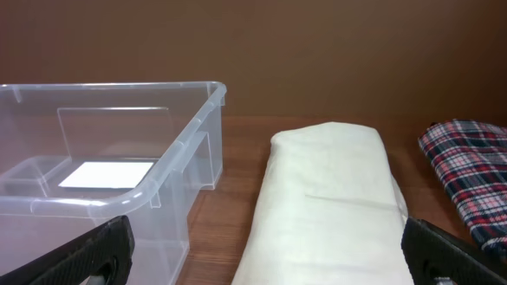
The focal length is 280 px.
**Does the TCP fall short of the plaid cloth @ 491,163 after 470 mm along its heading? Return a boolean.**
False

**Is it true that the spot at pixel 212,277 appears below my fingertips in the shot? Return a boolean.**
True

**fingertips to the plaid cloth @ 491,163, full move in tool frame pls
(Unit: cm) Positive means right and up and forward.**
(28.5, -12.4, 24.6)

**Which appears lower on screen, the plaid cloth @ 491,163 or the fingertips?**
The fingertips

